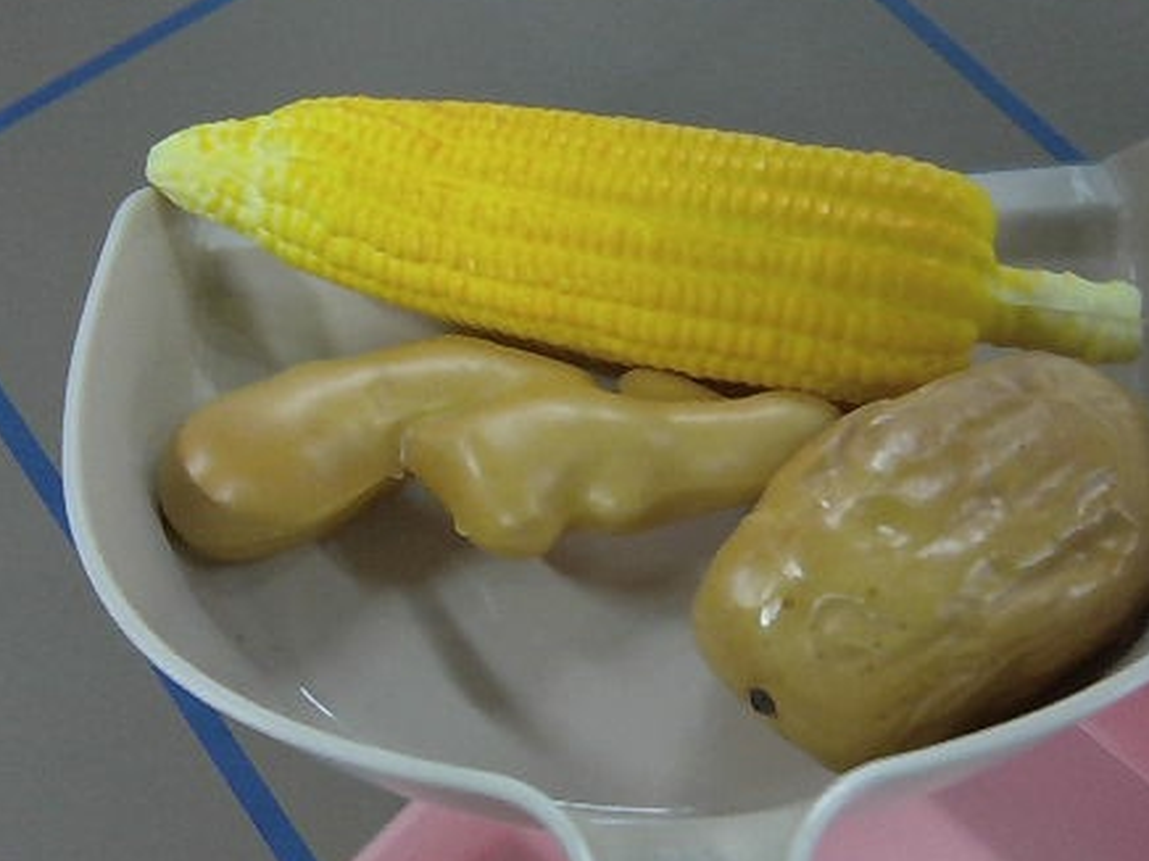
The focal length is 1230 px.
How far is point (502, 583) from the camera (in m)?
0.216
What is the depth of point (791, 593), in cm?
18.5
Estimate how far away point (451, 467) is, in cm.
20.4
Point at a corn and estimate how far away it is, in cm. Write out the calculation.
Position in the image: (712, 256)
Edge pixels: (148, 177), (1137, 316)
Size in the image = sqrt((1137 - 148)**2 + (316 - 177)**2) = 999 px
Real size ~ 17.9 cm
Depth = focal length * real size / size in the image = 1230 * 17.9 / 999 = 22.0 cm
